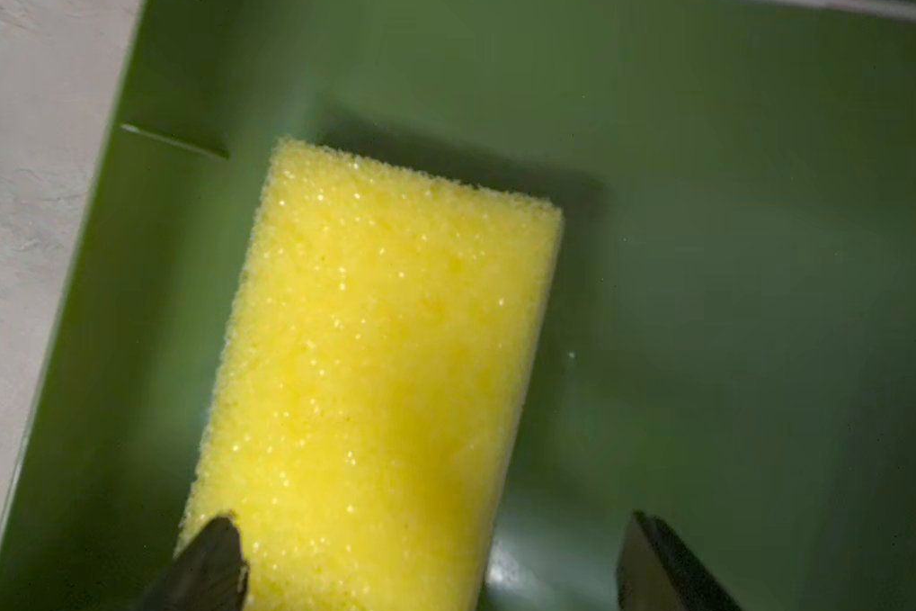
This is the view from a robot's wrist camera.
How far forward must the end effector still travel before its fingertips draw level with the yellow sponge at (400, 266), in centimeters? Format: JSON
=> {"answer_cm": 5.4}
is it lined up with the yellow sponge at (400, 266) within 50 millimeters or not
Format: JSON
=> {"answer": true}
